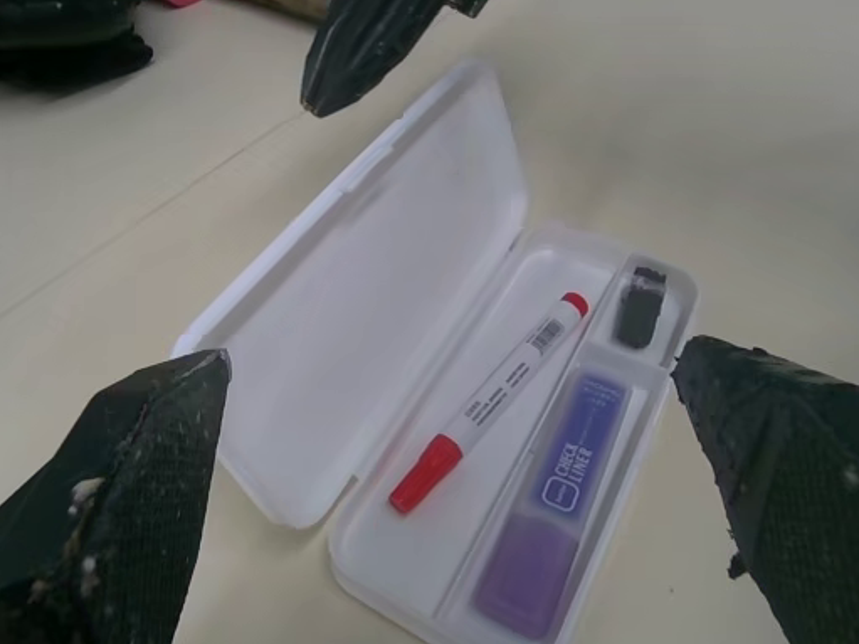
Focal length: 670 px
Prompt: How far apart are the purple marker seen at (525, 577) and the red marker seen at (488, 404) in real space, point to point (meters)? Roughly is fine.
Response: 0.07 meters

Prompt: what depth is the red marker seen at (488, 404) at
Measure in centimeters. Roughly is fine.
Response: 26 centimeters

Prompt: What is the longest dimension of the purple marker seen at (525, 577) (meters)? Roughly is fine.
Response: 0.10 meters

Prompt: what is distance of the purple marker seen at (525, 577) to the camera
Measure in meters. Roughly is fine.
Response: 0.22 meters

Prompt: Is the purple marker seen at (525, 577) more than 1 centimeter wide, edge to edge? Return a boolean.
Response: True

